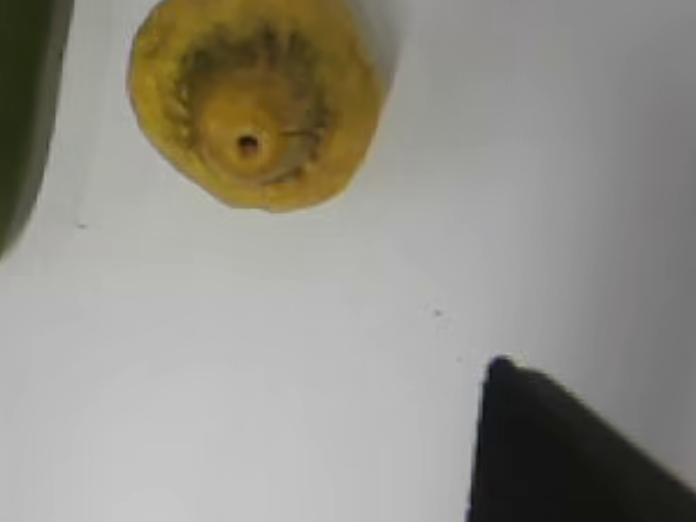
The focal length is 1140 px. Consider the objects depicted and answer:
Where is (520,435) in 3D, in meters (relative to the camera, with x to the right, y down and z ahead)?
(0.016, 0.016, 0.109)

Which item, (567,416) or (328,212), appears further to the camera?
(328,212)

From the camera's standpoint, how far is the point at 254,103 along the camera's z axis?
278 mm

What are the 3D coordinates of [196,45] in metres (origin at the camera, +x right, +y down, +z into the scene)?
(-0.041, -0.058, 0.303)

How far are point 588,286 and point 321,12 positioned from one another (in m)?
0.121

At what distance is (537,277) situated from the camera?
1.185 feet

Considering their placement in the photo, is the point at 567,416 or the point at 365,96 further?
the point at 365,96

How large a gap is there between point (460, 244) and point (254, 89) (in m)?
0.105

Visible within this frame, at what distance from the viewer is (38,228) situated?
361 mm

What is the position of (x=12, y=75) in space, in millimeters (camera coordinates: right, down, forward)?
(-100, -56, 331)

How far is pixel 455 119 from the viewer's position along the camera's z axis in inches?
14.14

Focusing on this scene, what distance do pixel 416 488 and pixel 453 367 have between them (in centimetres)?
4.0

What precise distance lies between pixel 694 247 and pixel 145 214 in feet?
0.552

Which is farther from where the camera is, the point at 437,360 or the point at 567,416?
the point at 437,360

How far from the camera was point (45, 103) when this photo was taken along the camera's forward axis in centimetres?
34.7

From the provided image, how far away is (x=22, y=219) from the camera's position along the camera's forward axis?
1.148 feet

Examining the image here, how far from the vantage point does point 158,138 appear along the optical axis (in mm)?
326

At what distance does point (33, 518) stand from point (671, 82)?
24.2cm

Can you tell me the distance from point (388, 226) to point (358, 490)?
0.084 m

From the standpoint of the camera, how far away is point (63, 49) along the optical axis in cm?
35.7

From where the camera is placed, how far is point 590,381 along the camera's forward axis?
0.363 meters
